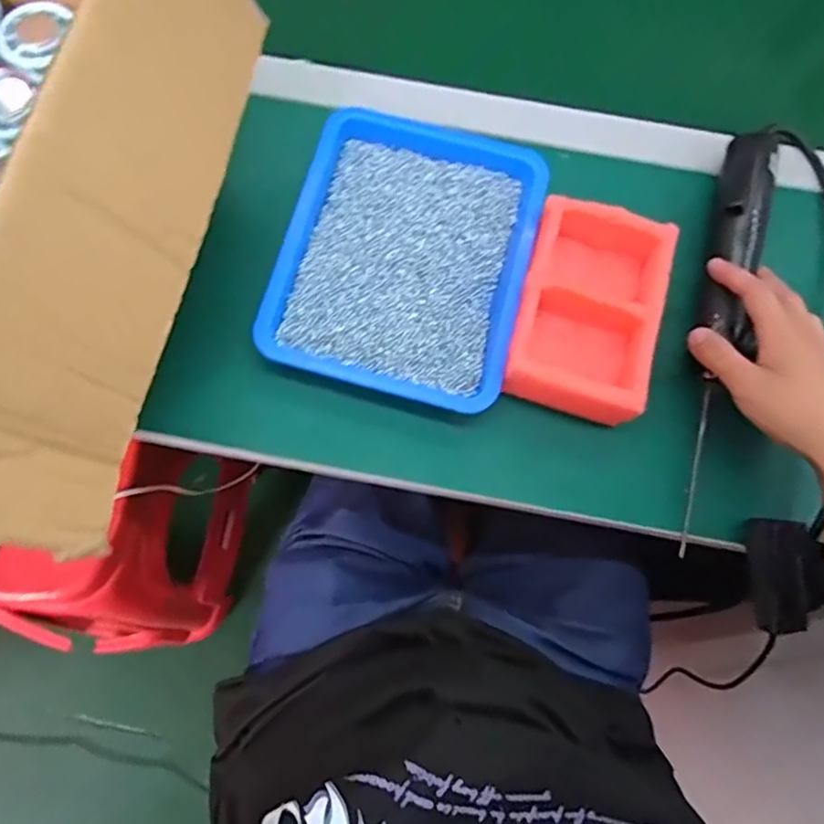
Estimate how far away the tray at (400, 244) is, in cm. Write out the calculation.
Opposite edges: (440, 127), (368, 388)
Physical span across the line of sight ≈ 20.4 cm
Span in the image = √((440 − 368)² + (388 − 127)²) = 271 px
Focal length ≈ 630 px
Depth = focal length × physical span / span in the image = 630 × 20.4 / 271 = 47.4 cm
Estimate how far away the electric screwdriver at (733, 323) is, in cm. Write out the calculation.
Opposite edges: (733, 138), (682, 559)
Physical span across the line of sight ≈ 30.6 cm
Span in the image = √((733 − 682)² + (559 − 138)²) = 424 px
Depth = focal length × physical span / span in the image = 630 × 30.6 / 424 = 45.5 cm
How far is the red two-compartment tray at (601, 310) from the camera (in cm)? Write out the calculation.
Opposite edges: (619, 207), (568, 415)
Physical span across the line of sight ≈ 15.2 cm
Span in the image = √((619 − 568)² + (415 − 207)²) = 214 px
Depth = focal length × physical span / span in the image = 630 × 15.2 / 214 = 44.7 cm
